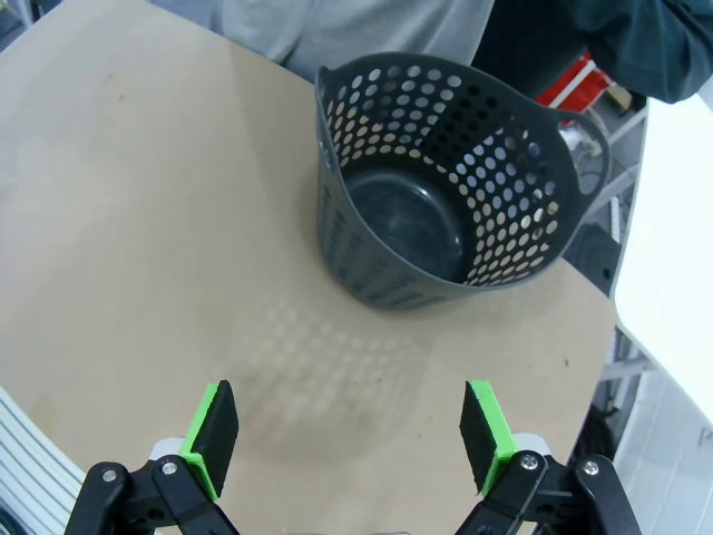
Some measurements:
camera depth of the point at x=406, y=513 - 16.0 inches
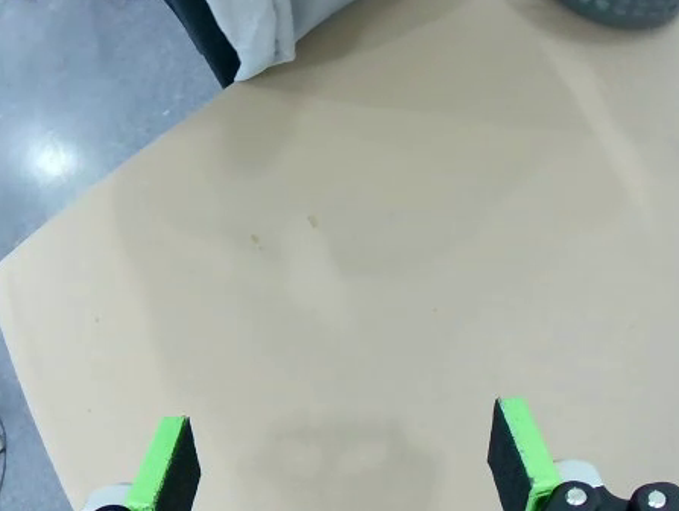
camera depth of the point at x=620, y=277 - 17.3 inches
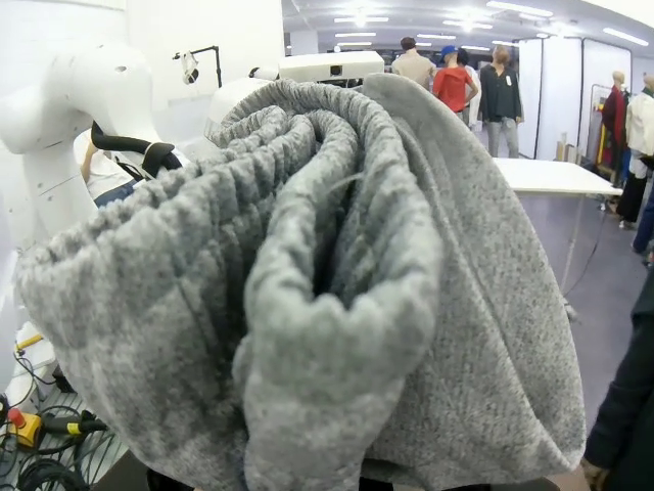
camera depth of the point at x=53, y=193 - 21.1 inches
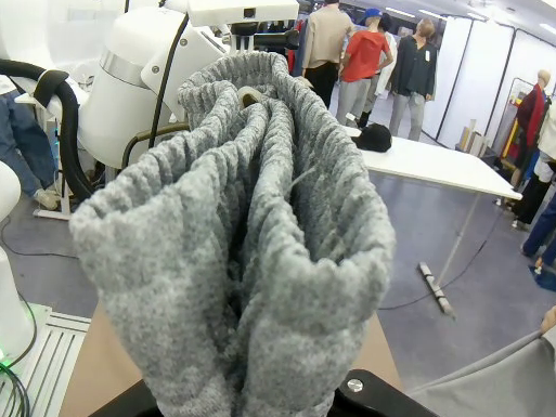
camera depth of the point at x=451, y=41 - 209.8 inches
